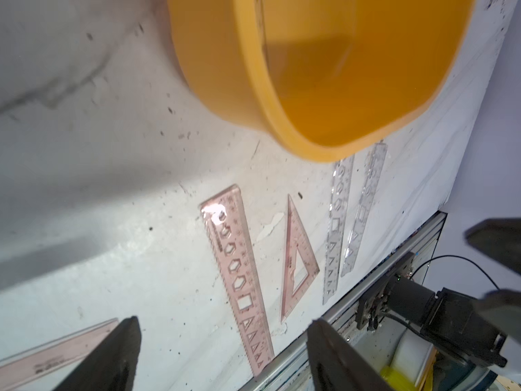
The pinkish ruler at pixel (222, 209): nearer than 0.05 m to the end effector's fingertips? No
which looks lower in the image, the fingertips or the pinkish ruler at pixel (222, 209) The fingertips
